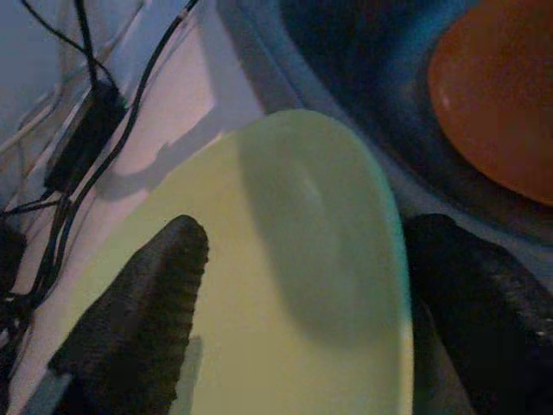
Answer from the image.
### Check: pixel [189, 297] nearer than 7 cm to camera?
No

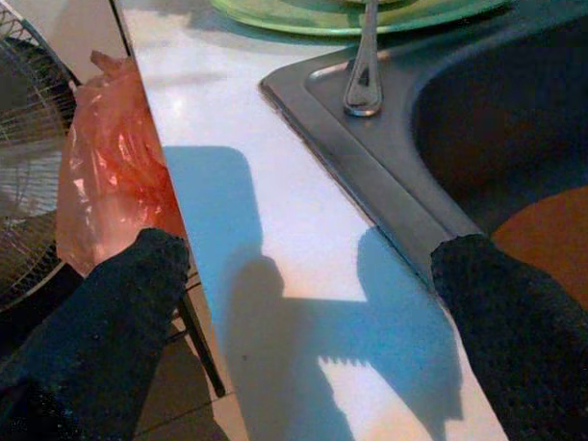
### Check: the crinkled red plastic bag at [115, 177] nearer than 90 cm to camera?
Yes

